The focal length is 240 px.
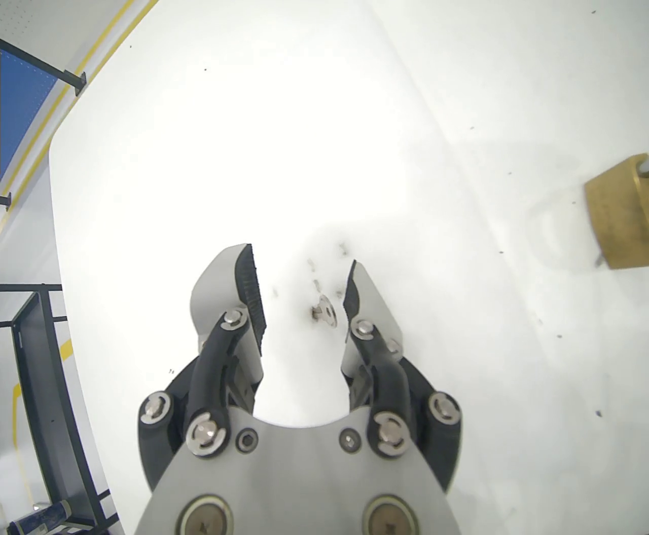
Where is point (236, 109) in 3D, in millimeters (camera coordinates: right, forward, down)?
(-60, 201, -137)

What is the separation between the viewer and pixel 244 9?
20.6cm

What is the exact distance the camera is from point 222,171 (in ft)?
0.665

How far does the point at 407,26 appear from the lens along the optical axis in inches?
5.87

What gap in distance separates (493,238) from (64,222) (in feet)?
1.574

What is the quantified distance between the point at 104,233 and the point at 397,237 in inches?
12.44

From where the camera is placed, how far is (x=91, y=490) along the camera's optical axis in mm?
643

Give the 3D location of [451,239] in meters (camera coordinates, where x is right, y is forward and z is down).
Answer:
(0.081, 0.134, -0.017)

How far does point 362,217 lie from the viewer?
15.4cm

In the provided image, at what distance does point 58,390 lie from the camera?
0.691m

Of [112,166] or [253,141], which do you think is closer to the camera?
[253,141]

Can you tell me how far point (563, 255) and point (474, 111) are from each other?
0.092 metres

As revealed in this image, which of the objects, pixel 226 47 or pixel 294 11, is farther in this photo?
pixel 226 47

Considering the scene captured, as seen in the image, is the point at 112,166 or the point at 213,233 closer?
the point at 213,233

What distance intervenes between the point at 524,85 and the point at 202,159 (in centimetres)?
23.3

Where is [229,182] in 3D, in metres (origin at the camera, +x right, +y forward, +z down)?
(-0.064, 0.198, -0.072)

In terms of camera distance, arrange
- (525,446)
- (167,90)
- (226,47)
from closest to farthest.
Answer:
(525,446) < (226,47) < (167,90)

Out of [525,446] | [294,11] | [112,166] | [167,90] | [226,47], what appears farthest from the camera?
[112,166]

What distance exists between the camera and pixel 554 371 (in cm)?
11.2

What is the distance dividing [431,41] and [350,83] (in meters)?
0.055

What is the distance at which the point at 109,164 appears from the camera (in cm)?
27.5

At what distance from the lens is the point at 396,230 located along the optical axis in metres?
0.145

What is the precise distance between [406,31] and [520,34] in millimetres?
68
